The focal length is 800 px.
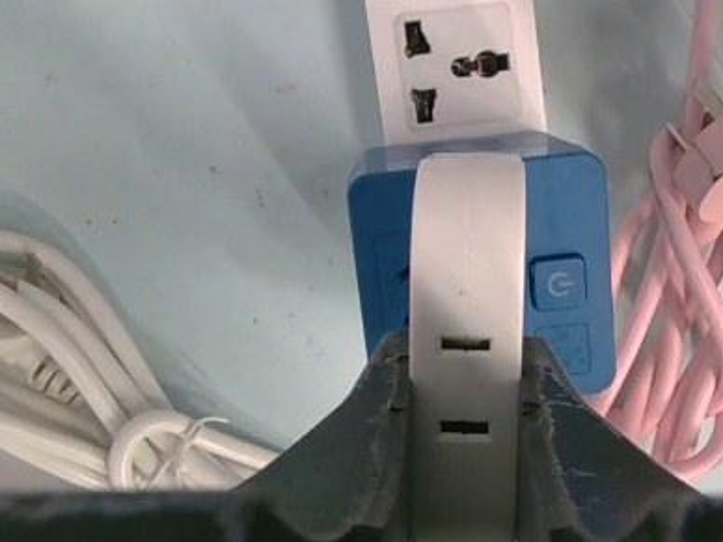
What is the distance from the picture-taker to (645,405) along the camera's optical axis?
0.263 m

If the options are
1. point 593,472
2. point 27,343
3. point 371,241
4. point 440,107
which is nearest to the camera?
point 593,472

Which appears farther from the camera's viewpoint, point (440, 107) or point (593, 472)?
point (440, 107)

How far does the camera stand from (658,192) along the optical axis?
235 millimetres

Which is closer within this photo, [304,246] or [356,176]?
[356,176]

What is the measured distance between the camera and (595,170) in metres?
0.176

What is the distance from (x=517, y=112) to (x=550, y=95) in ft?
0.113

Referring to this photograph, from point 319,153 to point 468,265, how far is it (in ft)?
0.546

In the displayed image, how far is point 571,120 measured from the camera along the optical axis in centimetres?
26.4

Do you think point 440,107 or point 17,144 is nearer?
point 440,107

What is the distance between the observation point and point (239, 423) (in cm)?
29.5

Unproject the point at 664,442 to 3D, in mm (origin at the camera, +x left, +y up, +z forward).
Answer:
(-103, -59, 263)

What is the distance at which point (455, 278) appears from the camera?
0.371 ft

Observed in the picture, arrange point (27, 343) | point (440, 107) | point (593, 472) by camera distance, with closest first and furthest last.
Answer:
point (593, 472) < point (440, 107) < point (27, 343)

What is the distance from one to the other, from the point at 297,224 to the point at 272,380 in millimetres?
57

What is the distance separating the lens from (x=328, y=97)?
26.8 centimetres

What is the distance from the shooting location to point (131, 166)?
277 millimetres

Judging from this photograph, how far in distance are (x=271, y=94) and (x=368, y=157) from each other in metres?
0.068

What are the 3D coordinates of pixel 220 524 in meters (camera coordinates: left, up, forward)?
(0.006, -0.012, 0.039)

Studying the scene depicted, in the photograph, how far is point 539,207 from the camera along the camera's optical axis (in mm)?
179

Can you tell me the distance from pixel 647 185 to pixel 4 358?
0.216 metres

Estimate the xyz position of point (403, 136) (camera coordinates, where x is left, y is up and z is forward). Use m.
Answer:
(-0.013, 0.040, 0.239)

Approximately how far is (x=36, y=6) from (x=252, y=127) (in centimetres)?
7.6
